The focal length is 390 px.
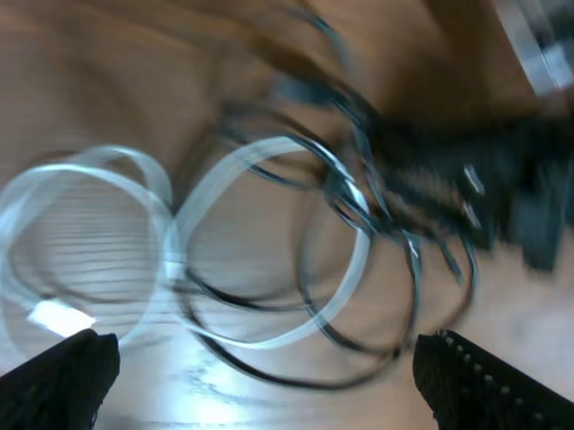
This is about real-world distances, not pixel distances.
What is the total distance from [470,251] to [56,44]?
33.5 cm

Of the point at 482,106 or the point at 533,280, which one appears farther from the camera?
the point at 533,280

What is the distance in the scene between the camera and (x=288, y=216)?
27.0cm

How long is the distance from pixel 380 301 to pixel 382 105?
151 millimetres

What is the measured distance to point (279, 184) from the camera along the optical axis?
0.862ft

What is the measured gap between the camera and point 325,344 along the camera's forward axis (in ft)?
0.990

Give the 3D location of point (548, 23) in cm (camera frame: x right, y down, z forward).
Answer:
(11.6, -8.5, 17.7)

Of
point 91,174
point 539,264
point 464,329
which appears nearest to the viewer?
point 539,264

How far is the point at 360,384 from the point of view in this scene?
32.2 cm

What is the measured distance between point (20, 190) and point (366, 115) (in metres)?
0.223

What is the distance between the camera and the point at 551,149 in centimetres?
18.4

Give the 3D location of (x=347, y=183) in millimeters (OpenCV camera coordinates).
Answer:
(43, -23, 282)

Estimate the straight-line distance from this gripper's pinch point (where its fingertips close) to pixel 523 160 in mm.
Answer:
160

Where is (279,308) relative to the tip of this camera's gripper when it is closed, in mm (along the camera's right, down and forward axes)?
(0, 34, 186)

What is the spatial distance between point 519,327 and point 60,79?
16.89 inches

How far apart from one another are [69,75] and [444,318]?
333 mm

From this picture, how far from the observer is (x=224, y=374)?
0.899ft

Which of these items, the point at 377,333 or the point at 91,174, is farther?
the point at 377,333

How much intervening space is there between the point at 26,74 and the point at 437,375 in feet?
0.762

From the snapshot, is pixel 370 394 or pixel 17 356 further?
pixel 370 394

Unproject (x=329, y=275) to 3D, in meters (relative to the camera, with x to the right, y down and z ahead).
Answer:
(0.031, 0.045, 0.291)

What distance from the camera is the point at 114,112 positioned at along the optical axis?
0.217 m

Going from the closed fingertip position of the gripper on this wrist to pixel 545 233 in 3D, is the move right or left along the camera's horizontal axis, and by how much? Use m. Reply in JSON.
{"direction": "right", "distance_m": 0.129}

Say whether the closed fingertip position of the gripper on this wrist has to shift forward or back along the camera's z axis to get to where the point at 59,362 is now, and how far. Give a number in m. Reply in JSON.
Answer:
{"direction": "back", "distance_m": 0.020}

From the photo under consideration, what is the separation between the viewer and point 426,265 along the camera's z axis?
12.75 inches

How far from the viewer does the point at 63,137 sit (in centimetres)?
21.0

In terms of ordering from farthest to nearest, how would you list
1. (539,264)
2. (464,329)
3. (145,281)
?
(464,329)
(145,281)
(539,264)
